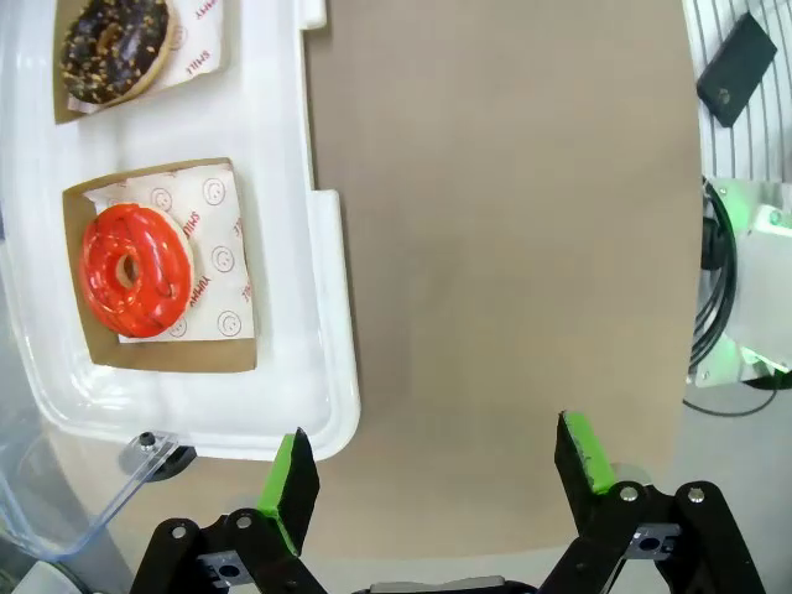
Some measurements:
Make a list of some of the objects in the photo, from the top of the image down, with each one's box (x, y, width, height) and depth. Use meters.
1. white plastic tray: [0, 0, 360, 459], 0.256 m
2. chocolate donut: [61, 0, 113, 105], 0.215 m
3. cardboard food tray: [52, 0, 173, 124], 0.230 m
4. black rectangular device: [697, 12, 80, 115], 0.342 m
5. cardboard food tray: [63, 158, 193, 214], 0.281 m
6. red glazed donut: [79, 203, 114, 135], 0.263 m

